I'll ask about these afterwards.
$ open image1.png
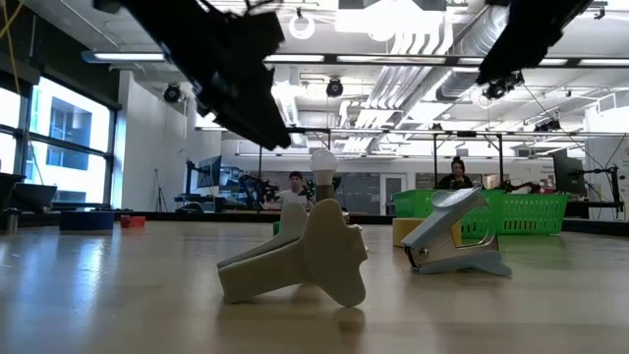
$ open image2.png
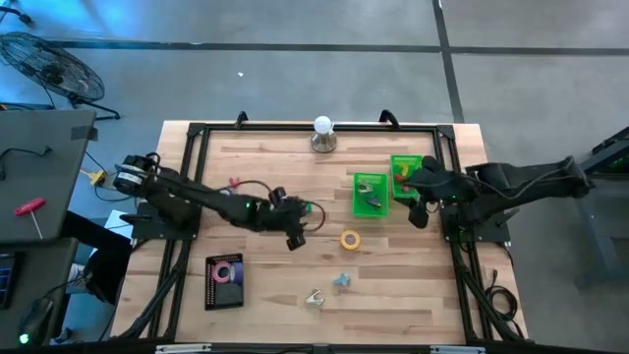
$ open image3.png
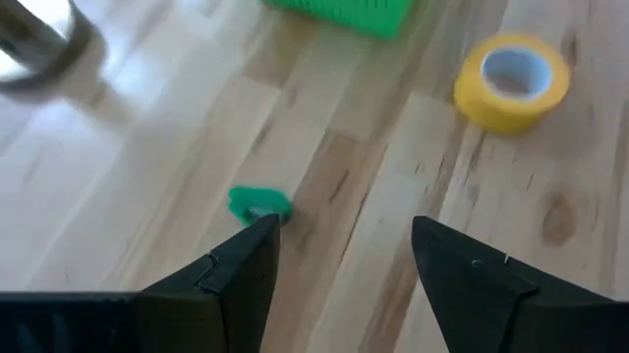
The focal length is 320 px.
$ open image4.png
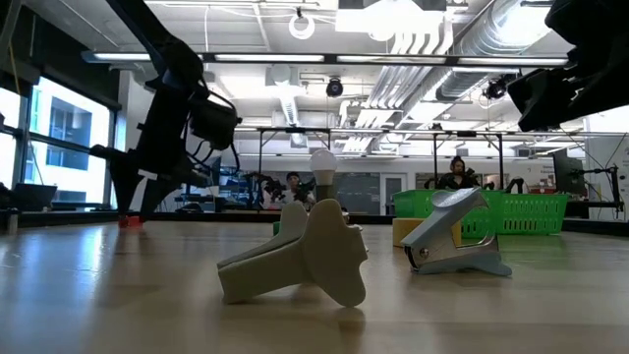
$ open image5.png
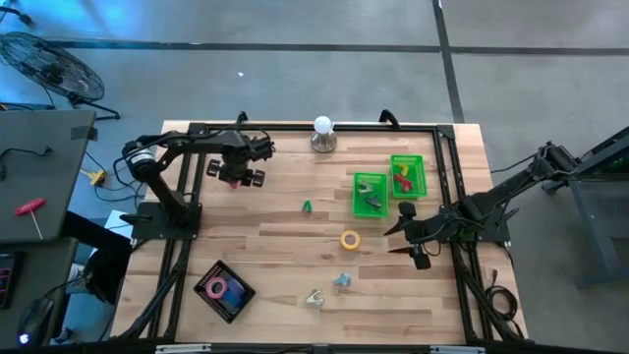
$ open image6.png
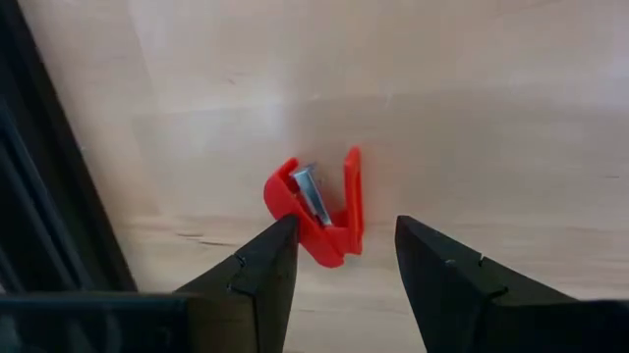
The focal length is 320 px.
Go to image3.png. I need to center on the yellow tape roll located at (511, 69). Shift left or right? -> That's right.
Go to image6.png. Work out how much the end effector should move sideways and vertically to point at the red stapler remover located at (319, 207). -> Adjust 0.009 m left and 0.008 m up.
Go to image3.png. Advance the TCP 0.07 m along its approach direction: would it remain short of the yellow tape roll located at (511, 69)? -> Yes.
